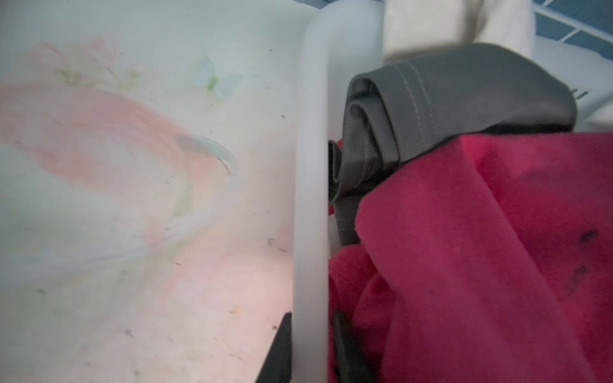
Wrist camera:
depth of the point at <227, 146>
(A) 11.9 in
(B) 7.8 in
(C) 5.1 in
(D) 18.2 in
B

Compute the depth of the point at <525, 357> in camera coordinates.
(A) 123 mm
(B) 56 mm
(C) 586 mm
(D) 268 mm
B

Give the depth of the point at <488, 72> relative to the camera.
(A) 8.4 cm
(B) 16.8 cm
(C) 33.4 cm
A

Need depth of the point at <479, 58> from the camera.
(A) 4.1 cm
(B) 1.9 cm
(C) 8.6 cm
C

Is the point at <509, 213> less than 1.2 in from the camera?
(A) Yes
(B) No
B

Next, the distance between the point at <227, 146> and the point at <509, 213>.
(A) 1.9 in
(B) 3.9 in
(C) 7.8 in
C

